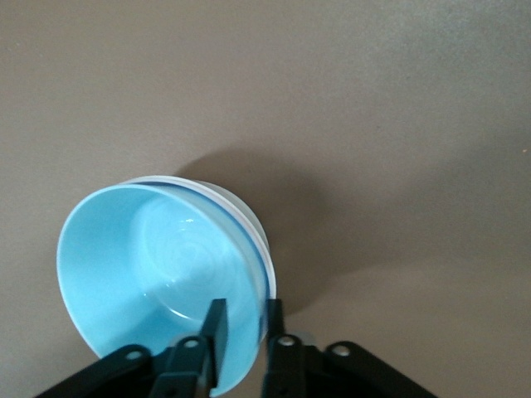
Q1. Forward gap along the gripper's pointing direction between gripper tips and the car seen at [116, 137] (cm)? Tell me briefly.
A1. I can't spot any car.

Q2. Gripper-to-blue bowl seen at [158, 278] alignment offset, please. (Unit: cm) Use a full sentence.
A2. To center the blue bowl seen at [158, 278] on the tool axis, the gripper moves 6.0 cm to the left and 0.3 cm up.

